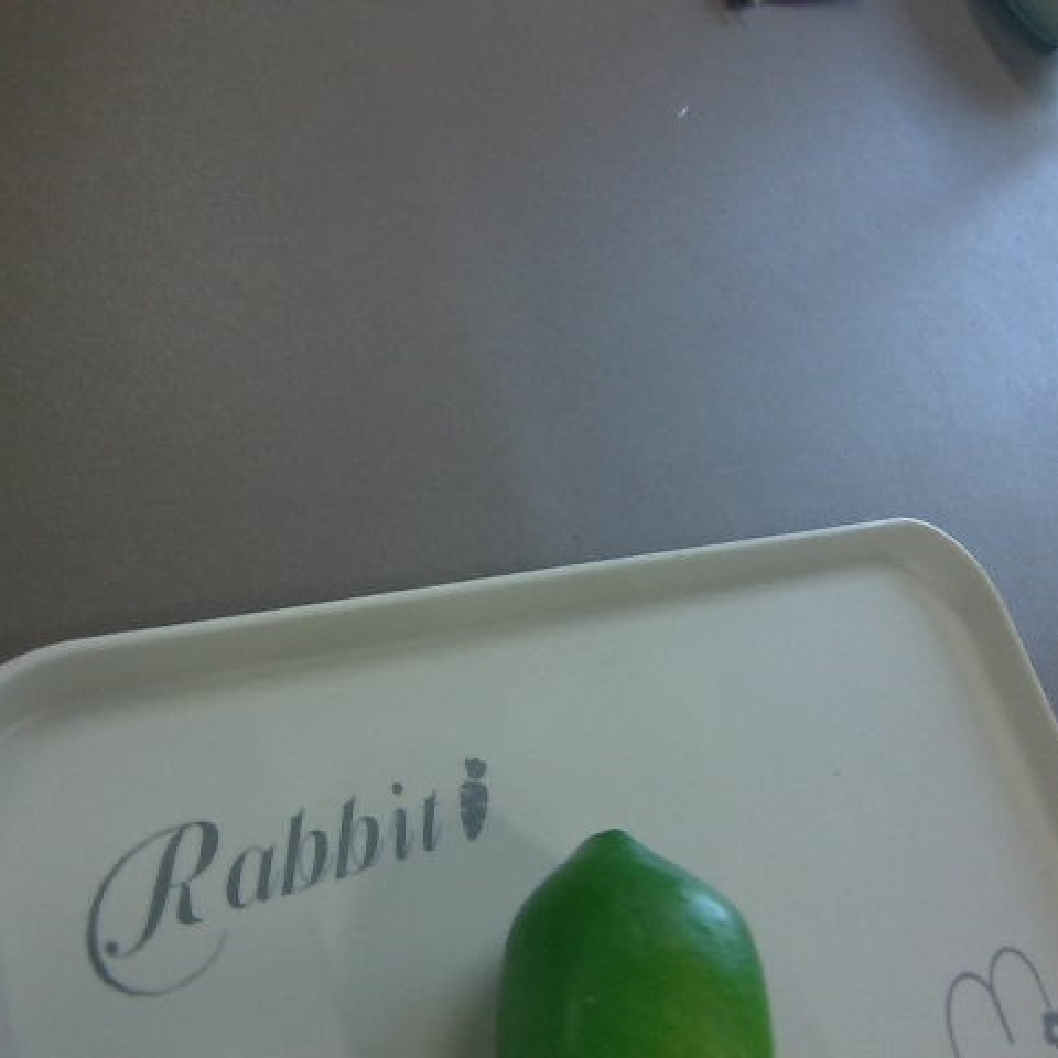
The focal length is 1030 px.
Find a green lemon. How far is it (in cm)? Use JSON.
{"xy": [629, 959], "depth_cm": 18.4}
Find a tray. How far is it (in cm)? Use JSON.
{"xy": [239, 836], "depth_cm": 19.8}
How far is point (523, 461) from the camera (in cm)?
27.2
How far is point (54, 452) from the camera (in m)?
0.21
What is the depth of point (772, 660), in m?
0.28
